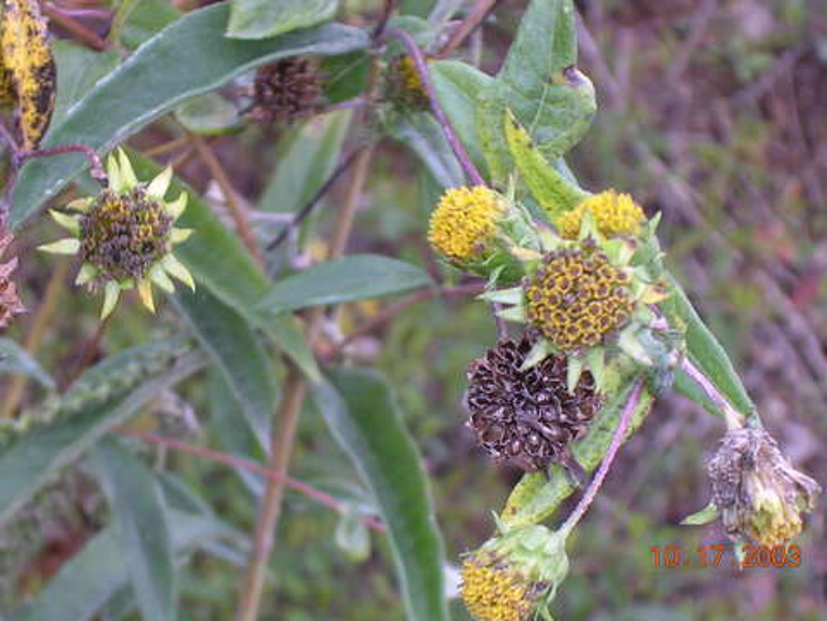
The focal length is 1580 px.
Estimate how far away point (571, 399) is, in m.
0.189
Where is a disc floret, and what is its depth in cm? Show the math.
Position in the image: (126, 235)
Opposite edges: (111, 311), (121, 150)
Apparent size = √((121 - 111)² + (311 - 150)²) = 161 px
True size ≈ 2.0 cm
Depth = focal length · true size / apparent size = 1580 · 2.0 / 161 = 19.6 cm
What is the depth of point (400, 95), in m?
0.235
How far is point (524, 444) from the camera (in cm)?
18.9
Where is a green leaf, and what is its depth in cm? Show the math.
Position in the image: (230, 269)
Opposite edges: (133, 152), (316, 378)
Apparent size = √((316 - 133)² + (378 - 152)²) = 291 px
True size ≈ 4.3 cm
Depth = focal length · true size / apparent size = 1580 · 4.3 / 291 = 23.3 cm
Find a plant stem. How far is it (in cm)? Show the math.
Position in the image: (248, 468)
Opposite edges: (118, 430), (383, 526)
Apparent size = √((383 - 118)² + (526 - 430)²) = 282 px
True size ≈ 4.9 cm
Depth = focal length · true size / apparent size = 1580 · 4.9 / 282 = 27.5 cm
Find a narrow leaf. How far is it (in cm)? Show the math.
Position in the image: (343, 283)
Opposite edges: (259, 302), (422, 271)
Apparent size = √((422 - 259)² + (302 - 271)²) = 166 px
True size ≈ 2.6 cm
Depth = focal length · true size / apparent size = 1580 · 2.6 / 166 = 24.7 cm
